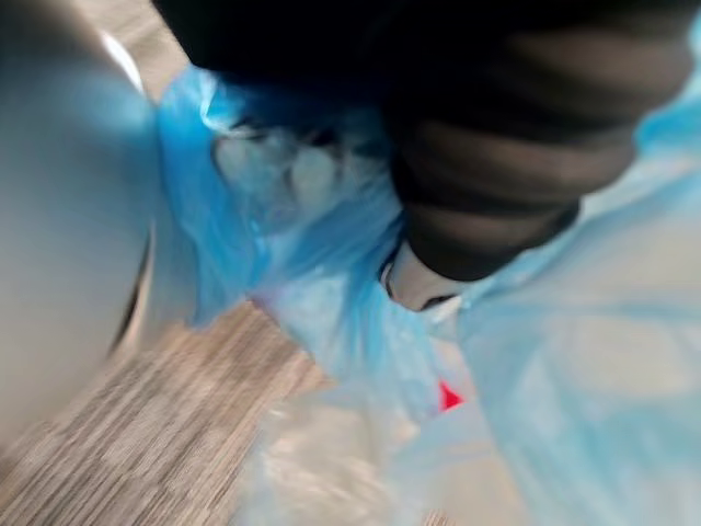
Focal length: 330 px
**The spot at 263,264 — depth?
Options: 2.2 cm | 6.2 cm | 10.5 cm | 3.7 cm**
10.5 cm

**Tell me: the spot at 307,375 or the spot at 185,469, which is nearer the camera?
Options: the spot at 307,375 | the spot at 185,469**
the spot at 185,469

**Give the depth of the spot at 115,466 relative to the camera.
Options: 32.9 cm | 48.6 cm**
48.6 cm

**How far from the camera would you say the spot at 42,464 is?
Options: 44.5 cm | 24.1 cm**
44.5 cm

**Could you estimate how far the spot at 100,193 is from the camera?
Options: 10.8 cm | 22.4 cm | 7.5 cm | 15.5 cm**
7.5 cm

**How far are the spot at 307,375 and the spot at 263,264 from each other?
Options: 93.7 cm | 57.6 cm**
57.6 cm

